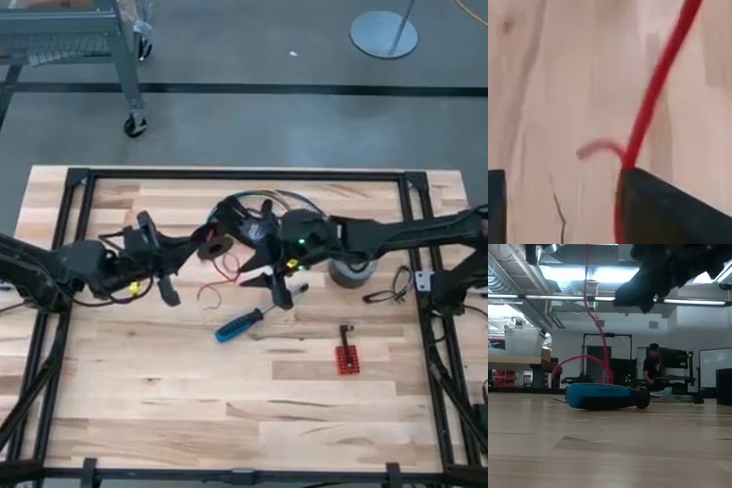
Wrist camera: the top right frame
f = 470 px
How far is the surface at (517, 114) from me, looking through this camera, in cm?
34.6 cm.

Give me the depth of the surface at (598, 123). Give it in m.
0.345 m.

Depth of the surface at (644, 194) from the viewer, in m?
0.092 m.

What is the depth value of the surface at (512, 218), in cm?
29.6 cm.

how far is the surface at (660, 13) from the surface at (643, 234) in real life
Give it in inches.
13.7 in.

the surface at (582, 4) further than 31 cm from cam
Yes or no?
Yes.

